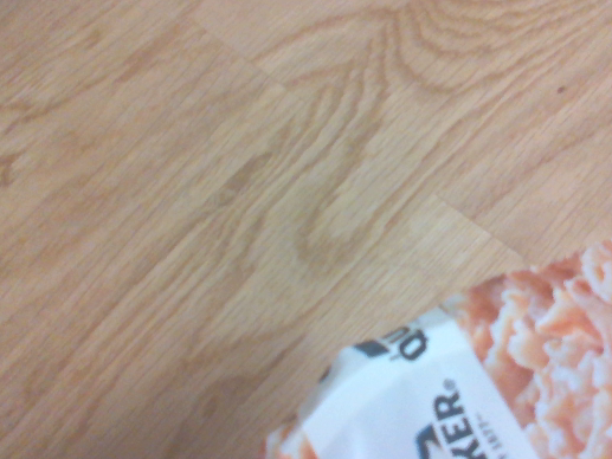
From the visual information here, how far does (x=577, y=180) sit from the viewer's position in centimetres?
19.7

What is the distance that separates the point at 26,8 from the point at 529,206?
170 mm

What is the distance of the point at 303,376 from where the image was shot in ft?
0.597

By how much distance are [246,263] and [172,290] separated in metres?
0.021

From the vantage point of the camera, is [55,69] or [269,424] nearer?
[269,424]

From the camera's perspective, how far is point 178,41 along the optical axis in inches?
8.92

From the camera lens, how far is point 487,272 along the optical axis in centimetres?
18.9

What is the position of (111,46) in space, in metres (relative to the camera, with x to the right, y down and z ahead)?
(-0.061, -0.057, 0.228)

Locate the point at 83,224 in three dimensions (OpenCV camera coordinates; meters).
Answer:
(-0.063, -0.001, 0.204)

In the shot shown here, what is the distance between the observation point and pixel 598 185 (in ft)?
0.641

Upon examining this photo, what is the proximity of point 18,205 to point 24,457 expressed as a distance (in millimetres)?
71

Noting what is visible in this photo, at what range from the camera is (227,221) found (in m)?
0.200

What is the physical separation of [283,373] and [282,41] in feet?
0.339

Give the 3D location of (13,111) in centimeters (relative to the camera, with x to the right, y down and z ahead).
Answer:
(-8.9, -3.6, 22.1)

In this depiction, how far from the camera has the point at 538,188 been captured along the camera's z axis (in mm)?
197

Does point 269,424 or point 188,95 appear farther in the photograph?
point 188,95

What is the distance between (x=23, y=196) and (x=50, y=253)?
2.1cm

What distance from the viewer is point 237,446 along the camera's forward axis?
0.579 feet

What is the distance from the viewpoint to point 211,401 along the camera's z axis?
18.1cm

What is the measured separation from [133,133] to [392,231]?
8.2 centimetres
